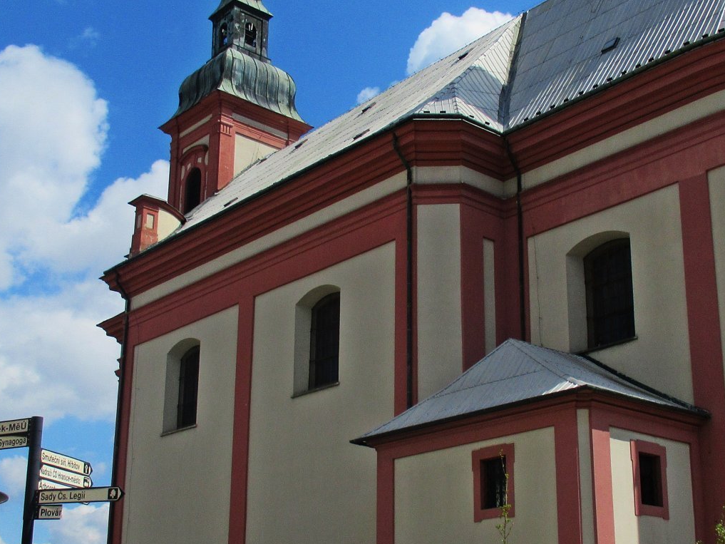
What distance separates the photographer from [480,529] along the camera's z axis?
2239 centimetres

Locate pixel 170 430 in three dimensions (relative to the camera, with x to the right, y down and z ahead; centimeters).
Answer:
(-645, 538, 3732)

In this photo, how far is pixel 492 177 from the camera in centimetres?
2949

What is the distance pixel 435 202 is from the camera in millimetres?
28631

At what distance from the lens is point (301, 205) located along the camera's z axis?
3310 cm

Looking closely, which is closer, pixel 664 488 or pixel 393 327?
pixel 664 488

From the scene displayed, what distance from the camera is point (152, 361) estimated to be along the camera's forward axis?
39093 millimetres

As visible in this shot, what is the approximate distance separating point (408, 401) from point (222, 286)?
11254 mm

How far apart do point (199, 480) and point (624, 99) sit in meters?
17.7

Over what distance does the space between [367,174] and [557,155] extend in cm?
538

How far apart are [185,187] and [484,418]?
28.7 metres

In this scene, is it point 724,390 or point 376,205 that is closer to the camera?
point 724,390

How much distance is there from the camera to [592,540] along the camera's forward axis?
20.2 m

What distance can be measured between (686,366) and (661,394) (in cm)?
80

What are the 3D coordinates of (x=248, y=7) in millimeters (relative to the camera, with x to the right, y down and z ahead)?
(-5147, -11978, 51431)

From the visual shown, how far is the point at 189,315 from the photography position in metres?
37.7

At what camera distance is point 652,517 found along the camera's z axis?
21605 millimetres

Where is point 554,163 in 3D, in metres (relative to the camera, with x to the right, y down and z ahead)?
(4.91, -2.76, 28.32)

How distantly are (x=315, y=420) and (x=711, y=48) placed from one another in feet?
46.2

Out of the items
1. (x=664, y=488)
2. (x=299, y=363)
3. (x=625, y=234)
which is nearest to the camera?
(x=664, y=488)

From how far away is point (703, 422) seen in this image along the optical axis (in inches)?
907

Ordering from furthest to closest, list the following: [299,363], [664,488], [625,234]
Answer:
[299,363] > [625,234] > [664,488]

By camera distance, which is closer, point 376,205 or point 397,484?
point 397,484
